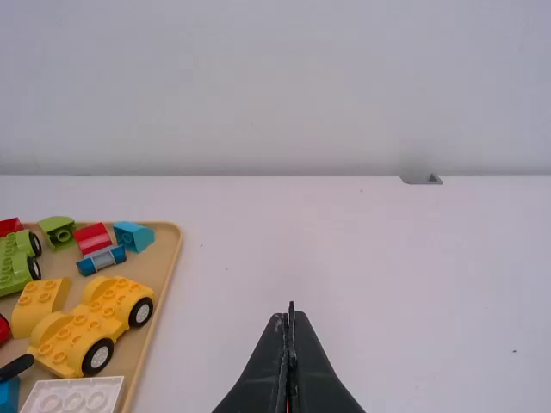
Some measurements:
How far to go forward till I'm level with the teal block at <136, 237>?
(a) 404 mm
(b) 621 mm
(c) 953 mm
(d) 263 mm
(d)
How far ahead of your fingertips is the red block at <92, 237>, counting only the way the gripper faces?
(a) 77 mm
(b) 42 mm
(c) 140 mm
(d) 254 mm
(d)
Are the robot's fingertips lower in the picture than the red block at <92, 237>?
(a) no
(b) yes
(b)
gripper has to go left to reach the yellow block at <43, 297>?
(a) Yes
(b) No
(a)
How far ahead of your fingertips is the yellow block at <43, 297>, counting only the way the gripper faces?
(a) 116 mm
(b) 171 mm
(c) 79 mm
(b)
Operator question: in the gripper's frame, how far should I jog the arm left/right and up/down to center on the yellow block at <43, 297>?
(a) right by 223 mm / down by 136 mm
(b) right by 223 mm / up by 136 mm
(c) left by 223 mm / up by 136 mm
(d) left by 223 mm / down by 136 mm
(d)
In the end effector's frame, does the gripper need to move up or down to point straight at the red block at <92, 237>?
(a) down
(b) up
(a)
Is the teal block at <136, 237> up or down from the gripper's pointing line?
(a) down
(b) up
(a)
